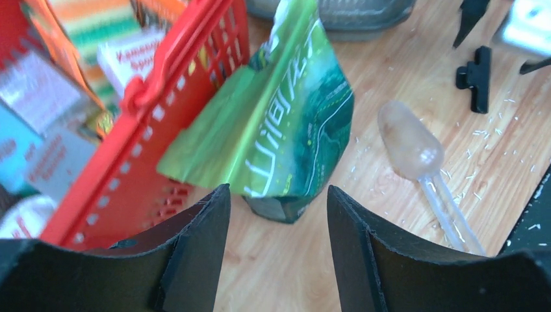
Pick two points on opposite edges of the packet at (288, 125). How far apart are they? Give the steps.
Real size ≈ 14.1 cm
Opposite edges: (228, 79), (336, 162)
Apparent size = √((336 − 228)² + (162 − 79)²) = 136 px
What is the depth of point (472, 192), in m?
0.376
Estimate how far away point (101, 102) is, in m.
0.332
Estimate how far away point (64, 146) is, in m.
0.293
